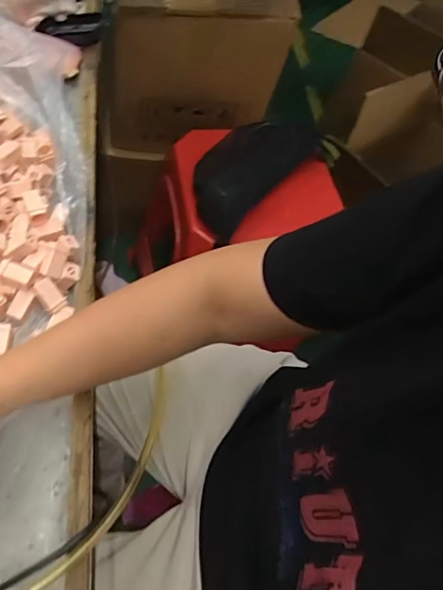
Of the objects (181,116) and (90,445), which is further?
(181,116)

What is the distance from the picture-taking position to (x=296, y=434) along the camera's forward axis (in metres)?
0.34

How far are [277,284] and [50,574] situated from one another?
27.6 cm

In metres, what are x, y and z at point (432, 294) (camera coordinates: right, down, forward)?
(0.104, -0.002, 0.273)

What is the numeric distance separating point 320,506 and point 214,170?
1.966 feet

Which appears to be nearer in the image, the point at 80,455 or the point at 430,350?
the point at 430,350

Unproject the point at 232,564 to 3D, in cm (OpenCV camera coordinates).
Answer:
(0.2, 21.0, 38.7)

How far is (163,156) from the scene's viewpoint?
3.335 ft

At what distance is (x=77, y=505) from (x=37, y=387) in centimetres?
10.5

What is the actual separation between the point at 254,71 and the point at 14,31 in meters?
0.54

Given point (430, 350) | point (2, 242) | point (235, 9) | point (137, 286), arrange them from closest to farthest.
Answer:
point (430, 350) → point (137, 286) → point (2, 242) → point (235, 9)

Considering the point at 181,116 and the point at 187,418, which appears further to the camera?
the point at 181,116

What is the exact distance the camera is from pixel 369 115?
1.10m

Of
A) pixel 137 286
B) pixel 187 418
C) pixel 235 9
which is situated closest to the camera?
pixel 137 286

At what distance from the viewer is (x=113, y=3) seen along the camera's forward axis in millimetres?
700

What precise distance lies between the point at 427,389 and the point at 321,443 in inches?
2.95

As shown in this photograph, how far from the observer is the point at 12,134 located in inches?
20.97

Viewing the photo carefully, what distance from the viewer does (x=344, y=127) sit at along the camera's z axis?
1.42 meters

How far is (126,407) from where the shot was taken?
0.54 metres

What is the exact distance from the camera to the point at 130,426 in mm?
544

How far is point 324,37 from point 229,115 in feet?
2.33

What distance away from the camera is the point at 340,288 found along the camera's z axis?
0.32 metres

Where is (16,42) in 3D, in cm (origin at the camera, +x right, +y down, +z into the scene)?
(-24.4, -30.1, 49.2)
